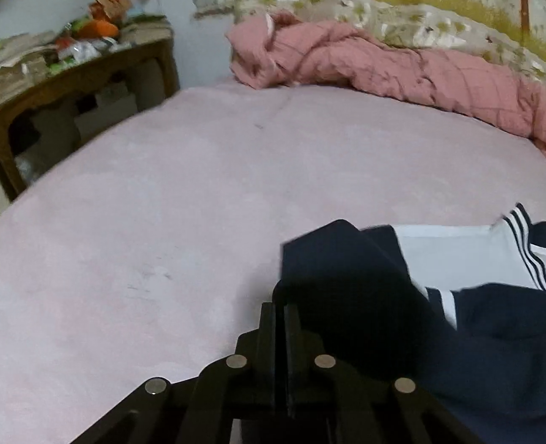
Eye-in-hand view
[request] I want to know how far the spot at (161, 122) is from the camera. (in m) A rough figure will do. Return JSON.
[reply] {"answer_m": 0.46}
[request] Range to the spot at (151, 273) in m? A rough figure will do. Return JSON.
[reply] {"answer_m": 0.18}
[request] i need the depth for the spot at (59, 167)
(in m) A rough figure will do. Return JSON.
[reply] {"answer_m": 0.37}
[request] What distance separates the spot at (351, 249) from the camera in m? A rough figure will do. Return JSON.
[reply] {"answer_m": 0.15}
[request] What is the depth value of the spot at (203, 93) in m? A rough figure will do. Return JSON.
[reply] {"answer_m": 0.61}
[request] Work out how far the spot at (203, 93) is from the spot at (161, 122). (in m) A rough figure will do. Return JSON.
[reply] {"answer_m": 0.22}
